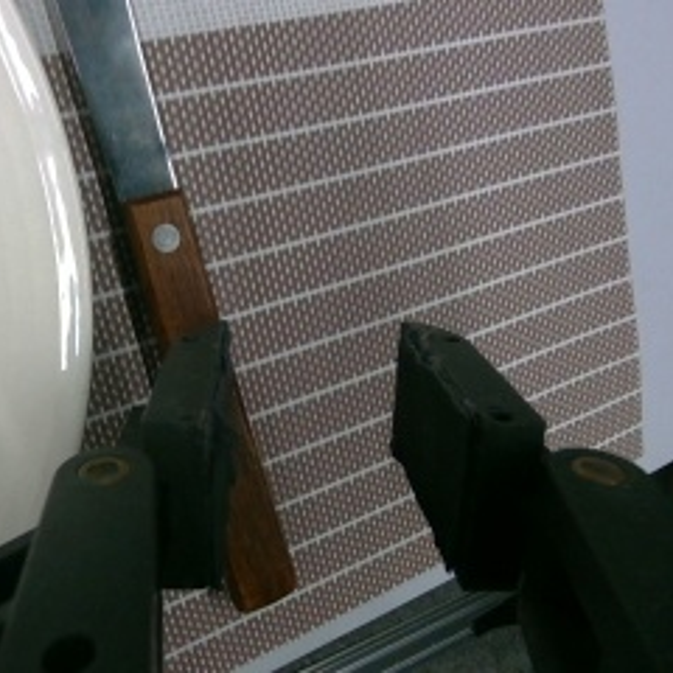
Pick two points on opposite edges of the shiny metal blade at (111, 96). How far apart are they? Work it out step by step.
True size ~ 1.3 cm
Endpoints: (89, 103), (148, 86)
Apparent size = sqrt((148 - 89)**2 + (103 - 86)**2) = 61 px
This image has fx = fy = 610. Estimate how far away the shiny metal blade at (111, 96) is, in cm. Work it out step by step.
Depth = focal length * true size / apparent size = 610 * 1.3 / 61 = 13.0 cm
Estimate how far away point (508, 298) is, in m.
0.17
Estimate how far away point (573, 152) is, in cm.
17.6
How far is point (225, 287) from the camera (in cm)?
14.2
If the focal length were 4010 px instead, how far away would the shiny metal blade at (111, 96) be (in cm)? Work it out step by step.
Depth = focal length * true size / apparent size = 4010 * 1.3 / 61 = 85.5 cm
